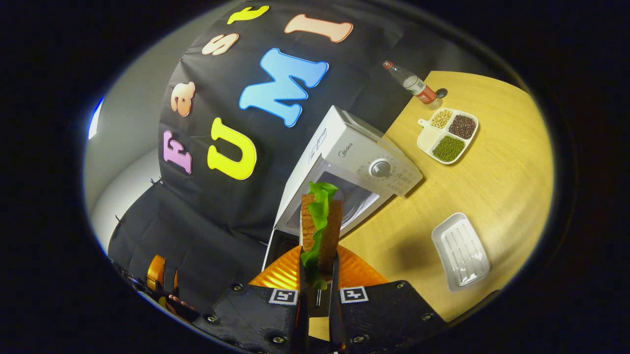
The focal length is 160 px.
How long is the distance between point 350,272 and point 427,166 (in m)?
0.376

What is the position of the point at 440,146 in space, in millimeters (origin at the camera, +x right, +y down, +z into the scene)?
(311, -95, 295)

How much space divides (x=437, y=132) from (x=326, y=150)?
31.9cm

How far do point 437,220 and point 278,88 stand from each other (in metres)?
0.720

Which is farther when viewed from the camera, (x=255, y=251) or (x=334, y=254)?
(x=255, y=251)

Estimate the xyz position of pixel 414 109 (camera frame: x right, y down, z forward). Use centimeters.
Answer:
(36.1, -29.5, 44.3)

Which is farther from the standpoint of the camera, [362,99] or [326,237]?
[362,99]

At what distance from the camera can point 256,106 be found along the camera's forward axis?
1.873 ft

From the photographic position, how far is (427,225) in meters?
0.265

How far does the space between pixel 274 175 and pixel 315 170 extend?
0.455 m

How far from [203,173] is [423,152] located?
1.050m

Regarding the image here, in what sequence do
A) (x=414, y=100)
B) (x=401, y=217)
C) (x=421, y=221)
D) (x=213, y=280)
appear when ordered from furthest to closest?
(x=213, y=280)
(x=414, y=100)
(x=401, y=217)
(x=421, y=221)

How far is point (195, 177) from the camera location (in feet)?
2.546

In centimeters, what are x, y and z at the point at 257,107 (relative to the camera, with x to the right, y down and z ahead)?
(-25.3, -35.2, 57.5)

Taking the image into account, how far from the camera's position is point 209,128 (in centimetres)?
61.0

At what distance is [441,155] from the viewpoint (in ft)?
0.943

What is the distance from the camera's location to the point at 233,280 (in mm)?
806

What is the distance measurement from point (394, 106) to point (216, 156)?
871 mm

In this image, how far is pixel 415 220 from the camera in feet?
1.008

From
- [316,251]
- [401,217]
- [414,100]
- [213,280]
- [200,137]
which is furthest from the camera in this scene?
[213,280]

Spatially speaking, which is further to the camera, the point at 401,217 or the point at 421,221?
the point at 401,217

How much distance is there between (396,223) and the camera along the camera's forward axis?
0.357 meters

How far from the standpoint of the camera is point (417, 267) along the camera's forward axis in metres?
0.229
